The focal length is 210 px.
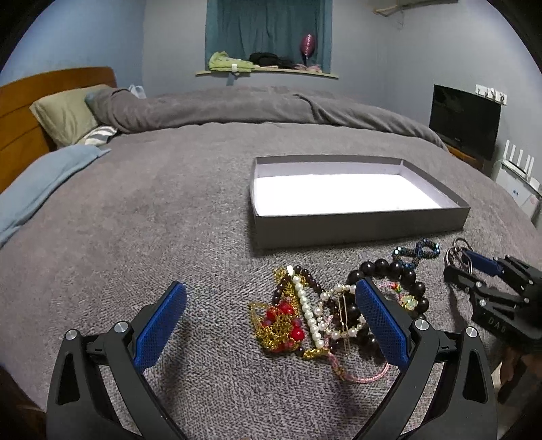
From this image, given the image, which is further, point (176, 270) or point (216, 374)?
point (176, 270)

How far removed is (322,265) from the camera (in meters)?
0.17

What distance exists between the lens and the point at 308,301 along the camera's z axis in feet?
0.46

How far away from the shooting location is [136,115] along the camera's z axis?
0.73 metres

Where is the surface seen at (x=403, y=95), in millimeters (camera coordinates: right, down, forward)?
(1457, -1414, 1638)

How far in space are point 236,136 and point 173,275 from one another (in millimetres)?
535

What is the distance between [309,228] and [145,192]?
0.924ft

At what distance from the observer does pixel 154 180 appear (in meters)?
0.34

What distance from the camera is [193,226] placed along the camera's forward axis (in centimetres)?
22.0

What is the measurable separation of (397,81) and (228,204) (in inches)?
102.78

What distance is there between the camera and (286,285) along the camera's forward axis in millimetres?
155

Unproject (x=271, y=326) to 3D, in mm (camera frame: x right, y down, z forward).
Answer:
(0, 64, 120)

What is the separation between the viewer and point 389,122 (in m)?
0.78

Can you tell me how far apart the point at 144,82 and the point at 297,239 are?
2.62 meters

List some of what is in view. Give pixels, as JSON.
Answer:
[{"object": "green pillow", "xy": [64, 115]}, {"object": "window shelf", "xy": [274, 70]}, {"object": "pink balloon", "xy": [307, 44]}, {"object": "brown wood headboard", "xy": [20, 115]}, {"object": "black TV", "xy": [464, 120]}]

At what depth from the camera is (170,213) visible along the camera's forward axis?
0.26 m

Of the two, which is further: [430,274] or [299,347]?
[430,274]

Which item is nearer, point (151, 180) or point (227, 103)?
point (151, 180)
